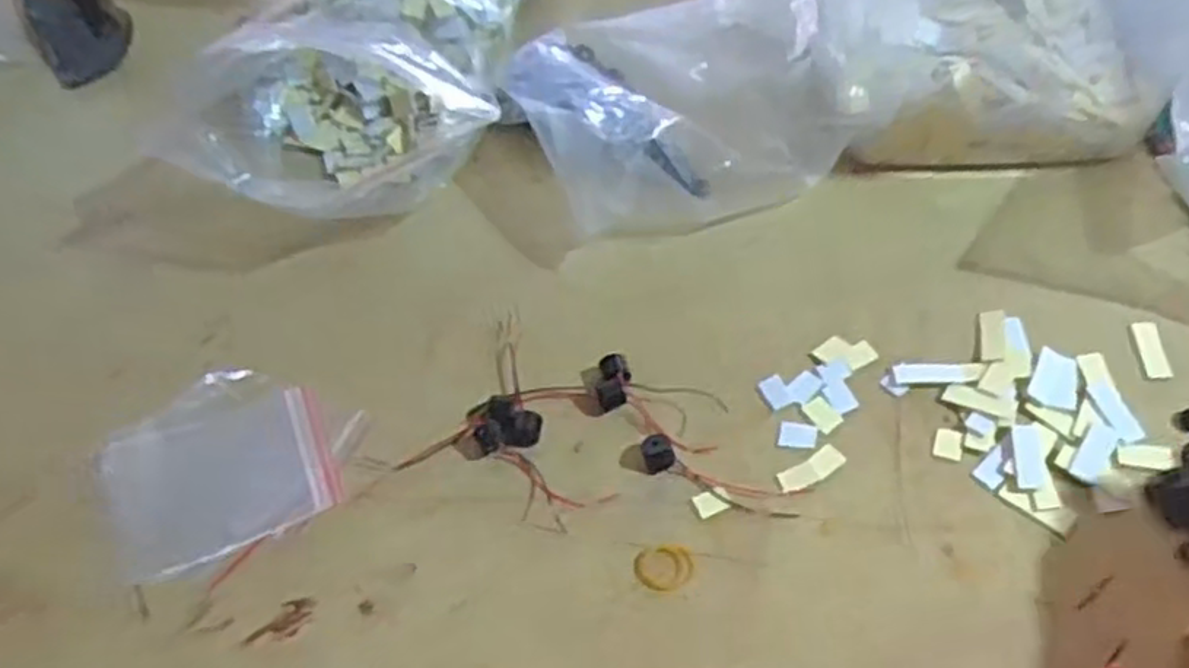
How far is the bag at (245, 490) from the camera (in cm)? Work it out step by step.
Endpoints: (113, 535), (361, 419)
Physical span ~ 10.7 cm
Apparent span = sqrt((361 - 113)**2 + (535 - 419)**2) = 274 px
Focal length ~ 950 px
Depth = focal length * physical span / apparent span = 950 * 10.7 / 274 = 37.1 cm
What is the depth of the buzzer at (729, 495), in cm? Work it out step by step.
Endpoints: (638, 443), (796, 518)
Physical span ~ 6.7 cm
Apparent span = sqrt((796 - 638)**2 + (518 - 443)**2) = 175 px
Depth = focal length * physical span / apparent span = 950 * 6.7 / 175 = 36.4 cm
